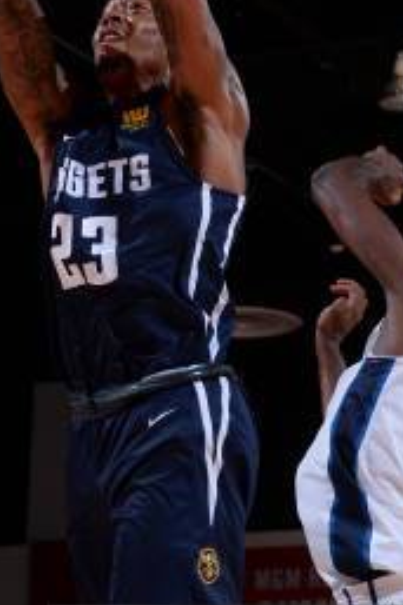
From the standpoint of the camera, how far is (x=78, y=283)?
548 cm

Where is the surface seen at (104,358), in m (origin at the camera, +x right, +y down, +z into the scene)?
(-0.23, 0.13, 5.45)

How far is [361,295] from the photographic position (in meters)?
6.55

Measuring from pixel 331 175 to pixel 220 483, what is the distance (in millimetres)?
1090

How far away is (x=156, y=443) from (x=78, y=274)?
468 mm

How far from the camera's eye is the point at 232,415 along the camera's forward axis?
5.42 meters

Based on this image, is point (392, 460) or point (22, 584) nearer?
point (392, 460)

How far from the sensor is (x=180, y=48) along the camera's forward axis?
18.0 ft

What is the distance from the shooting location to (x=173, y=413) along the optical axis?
17.5 ft

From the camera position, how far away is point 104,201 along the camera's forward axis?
5547 millimetres

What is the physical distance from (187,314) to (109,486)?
0.45m

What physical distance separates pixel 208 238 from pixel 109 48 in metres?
0.57

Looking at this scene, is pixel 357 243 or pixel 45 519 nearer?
pixel 357 243

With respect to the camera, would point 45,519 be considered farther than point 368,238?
Yes

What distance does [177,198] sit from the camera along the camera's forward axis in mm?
5492

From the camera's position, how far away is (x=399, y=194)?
19.7 feet

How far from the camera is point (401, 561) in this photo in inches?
234

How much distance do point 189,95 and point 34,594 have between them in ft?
70.8

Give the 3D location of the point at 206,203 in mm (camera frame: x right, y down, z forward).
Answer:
(11, -233, 5496)

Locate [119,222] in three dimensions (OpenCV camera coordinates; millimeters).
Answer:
(-195, -189, 5490)

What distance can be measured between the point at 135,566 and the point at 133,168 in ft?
3.27
